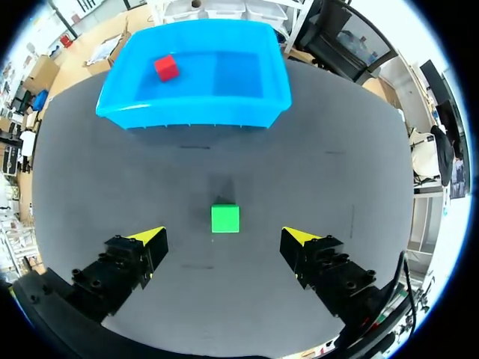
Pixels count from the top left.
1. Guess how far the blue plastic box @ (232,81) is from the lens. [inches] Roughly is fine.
Estimated at 8 in.
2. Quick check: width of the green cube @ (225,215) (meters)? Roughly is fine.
Probably around 0.03 m.
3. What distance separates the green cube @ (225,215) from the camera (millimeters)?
162 mm.
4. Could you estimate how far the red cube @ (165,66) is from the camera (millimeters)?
That's 176 mm.
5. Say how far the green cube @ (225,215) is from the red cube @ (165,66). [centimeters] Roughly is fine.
The distance is about 22 cm.
